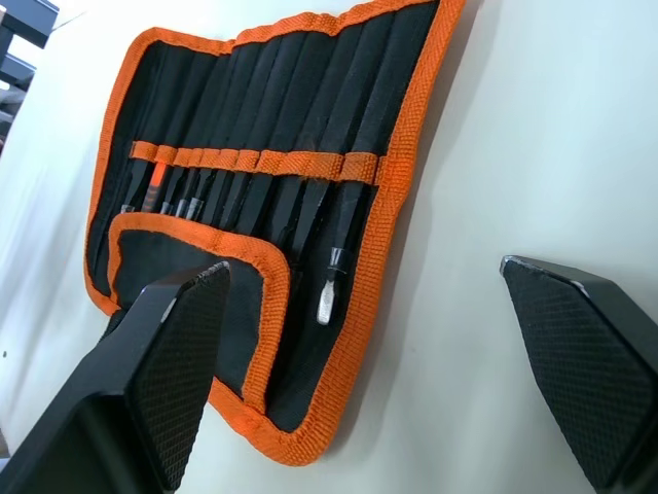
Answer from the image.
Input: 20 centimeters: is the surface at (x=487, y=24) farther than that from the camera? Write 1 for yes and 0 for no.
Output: 0
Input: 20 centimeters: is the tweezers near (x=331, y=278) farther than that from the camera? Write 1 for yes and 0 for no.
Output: 0
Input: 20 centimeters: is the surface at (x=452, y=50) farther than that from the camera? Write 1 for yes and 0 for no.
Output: 0
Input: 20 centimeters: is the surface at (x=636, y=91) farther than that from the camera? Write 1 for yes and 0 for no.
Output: 0
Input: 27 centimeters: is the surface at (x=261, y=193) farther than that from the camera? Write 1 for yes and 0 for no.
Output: 0
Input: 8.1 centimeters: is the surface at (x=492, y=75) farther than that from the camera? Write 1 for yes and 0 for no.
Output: 1
